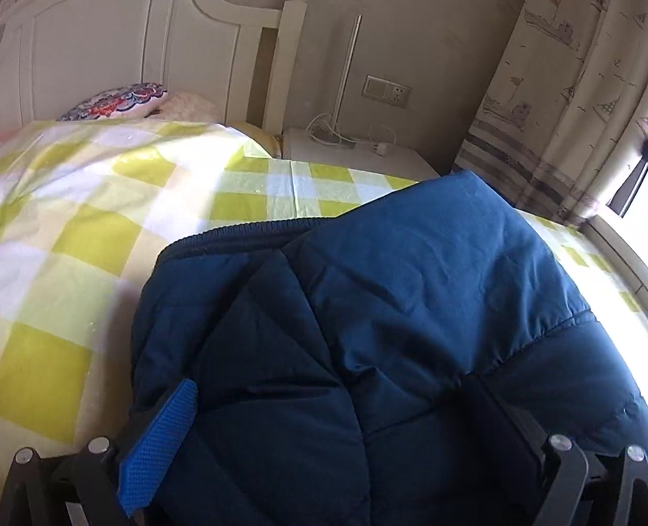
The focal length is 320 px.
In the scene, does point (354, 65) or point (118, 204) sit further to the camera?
point (354, 65)

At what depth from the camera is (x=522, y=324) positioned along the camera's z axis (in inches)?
4.44

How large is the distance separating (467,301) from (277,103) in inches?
39.00

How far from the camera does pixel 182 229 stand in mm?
245

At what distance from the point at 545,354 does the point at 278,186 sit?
1.029 ft

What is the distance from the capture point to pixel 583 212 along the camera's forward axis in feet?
1.72

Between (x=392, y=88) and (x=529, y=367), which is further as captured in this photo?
(x=392, y=88)

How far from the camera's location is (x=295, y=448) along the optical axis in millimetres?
83

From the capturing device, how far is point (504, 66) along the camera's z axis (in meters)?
0.73

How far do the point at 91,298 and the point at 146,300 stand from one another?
0.06 metres

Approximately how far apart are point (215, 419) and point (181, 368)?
0.03 metres

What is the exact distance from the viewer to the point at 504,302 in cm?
12.0

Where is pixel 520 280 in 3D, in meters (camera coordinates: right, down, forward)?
(0.091, 0.006, 0.126)

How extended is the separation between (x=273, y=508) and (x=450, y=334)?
0.09 meters

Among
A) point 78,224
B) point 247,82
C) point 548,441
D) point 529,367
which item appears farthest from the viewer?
point 247,82

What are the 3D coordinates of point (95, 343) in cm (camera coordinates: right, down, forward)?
(-12.7, 4.1, 13.8)

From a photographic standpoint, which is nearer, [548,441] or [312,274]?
[548,441]

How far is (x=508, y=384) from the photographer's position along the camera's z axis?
0.10m

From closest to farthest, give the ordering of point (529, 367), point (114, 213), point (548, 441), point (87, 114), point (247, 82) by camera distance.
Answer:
point (548, 441) → point (529, 367) → point (114, 213) → point (87, 114) → point (247, 82)

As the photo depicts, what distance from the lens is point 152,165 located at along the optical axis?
262mm

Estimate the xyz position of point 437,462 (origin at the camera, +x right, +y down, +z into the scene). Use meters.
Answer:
(0.036, 0.062, 0.081)

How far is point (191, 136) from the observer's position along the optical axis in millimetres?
325
